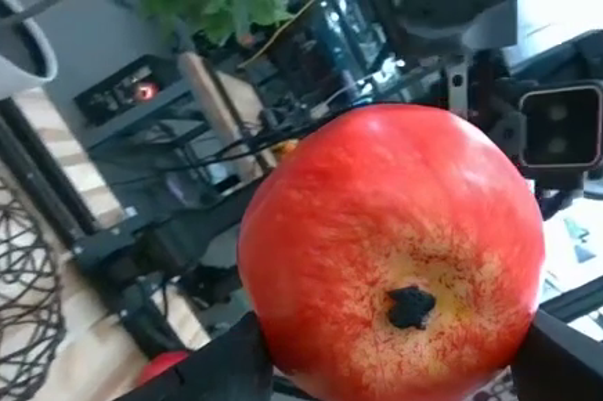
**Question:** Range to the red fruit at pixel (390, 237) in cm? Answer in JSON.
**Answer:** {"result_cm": 8.4}

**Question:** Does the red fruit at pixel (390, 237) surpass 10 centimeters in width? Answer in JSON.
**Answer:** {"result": false}

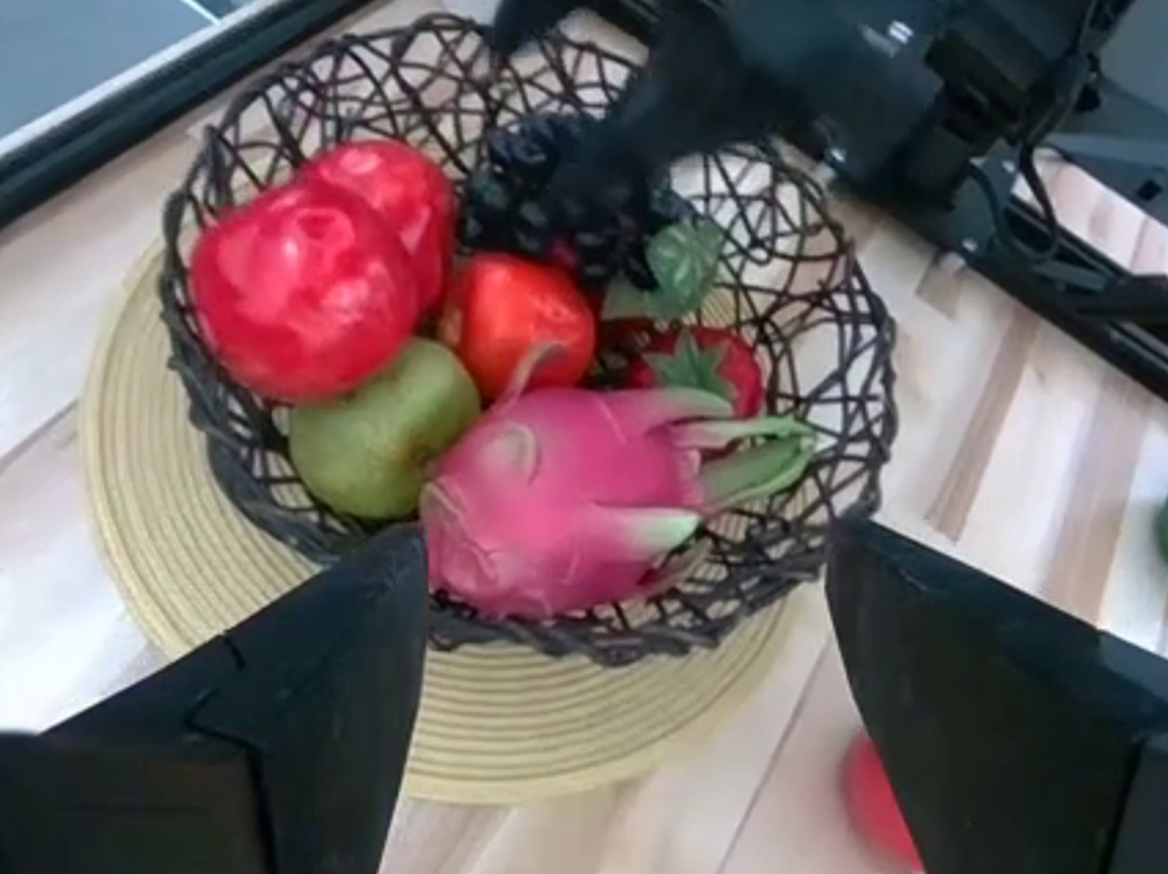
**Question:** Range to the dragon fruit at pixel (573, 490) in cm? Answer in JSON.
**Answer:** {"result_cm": 31.8}

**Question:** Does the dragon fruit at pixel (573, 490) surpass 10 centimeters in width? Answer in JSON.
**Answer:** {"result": false}

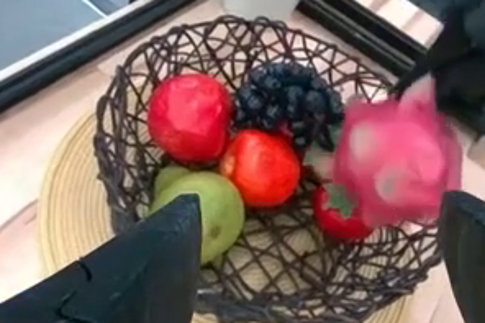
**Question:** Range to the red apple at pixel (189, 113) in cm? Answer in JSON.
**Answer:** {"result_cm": 45.9}

